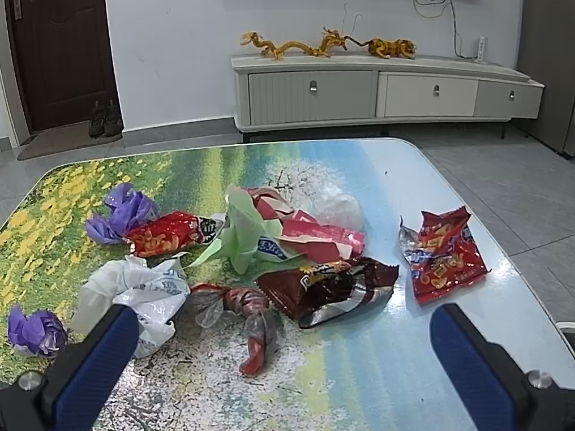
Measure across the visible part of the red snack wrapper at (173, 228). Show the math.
True span ≈ 3.4 cm
Edge pixels: (169, 213), (179, 250)
Span in the image = sqrt((179 - 169)^2 + (250 - 213)^2) = 38 px
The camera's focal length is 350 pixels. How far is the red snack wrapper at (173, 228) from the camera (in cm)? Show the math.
Depth = focal length * true span / span in the image = 350 * 3.4 / 38 = 31.3 cm
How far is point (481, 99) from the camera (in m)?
1.601
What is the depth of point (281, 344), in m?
0.229
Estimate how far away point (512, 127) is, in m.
1.931
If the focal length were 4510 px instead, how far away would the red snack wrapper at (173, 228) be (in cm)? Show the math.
Depth = focal length * true span / span in the image = 4510 * 3.4 / 38 = 403.5 cm
